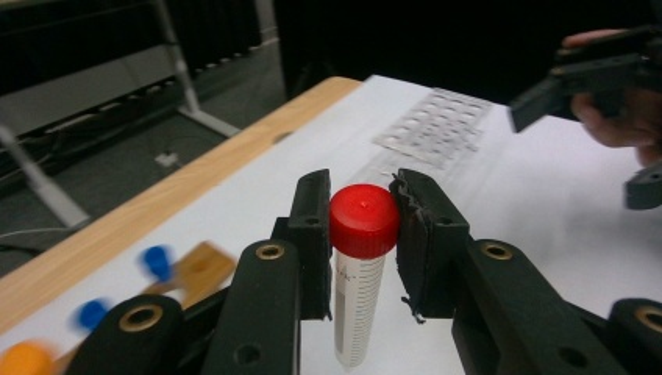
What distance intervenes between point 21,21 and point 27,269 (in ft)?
5.374

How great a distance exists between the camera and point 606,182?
410 mm

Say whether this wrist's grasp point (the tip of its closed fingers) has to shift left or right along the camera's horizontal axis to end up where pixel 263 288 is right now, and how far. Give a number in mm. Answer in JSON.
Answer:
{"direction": "left", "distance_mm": 22}

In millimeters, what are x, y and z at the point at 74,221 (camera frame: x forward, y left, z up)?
(1234, 943, -120)

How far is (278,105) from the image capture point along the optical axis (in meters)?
1.900

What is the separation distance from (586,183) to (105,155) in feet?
6.014

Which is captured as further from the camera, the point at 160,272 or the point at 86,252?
the point at 86,252

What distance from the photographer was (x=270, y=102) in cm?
193.8

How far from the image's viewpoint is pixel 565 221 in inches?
14.41

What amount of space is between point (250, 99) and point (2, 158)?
48.05 inches

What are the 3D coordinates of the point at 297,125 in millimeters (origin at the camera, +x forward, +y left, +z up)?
(577, 57, 106)

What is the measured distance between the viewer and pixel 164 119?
1.846 metres

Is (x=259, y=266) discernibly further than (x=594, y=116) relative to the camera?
No

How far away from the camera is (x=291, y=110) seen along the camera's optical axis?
619mm

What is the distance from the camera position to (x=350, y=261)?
90 millimetres

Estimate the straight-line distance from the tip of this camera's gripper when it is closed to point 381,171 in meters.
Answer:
0.336

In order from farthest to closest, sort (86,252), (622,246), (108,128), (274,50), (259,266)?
1. (274,50)
2. (108,128)
3. (86,252)
4. (622,246)
5. (259,266)

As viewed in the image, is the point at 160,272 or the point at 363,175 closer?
the point at 160,272

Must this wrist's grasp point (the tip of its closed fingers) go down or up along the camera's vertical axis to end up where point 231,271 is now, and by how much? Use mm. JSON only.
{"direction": "down", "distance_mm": 50}

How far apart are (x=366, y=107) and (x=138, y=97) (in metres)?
1.894

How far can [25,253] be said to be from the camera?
1.169 m

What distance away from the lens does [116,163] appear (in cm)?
155.3

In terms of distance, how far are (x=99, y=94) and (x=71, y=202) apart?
0.495 m

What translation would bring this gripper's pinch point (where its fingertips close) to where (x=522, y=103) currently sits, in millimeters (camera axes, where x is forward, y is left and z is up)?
(136, -132, 70)

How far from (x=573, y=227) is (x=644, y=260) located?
0.061 m

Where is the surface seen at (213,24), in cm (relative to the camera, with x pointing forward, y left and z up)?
(221.3, 77.4, 107.6)

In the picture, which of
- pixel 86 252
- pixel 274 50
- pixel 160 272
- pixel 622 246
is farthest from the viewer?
pixel 274 50
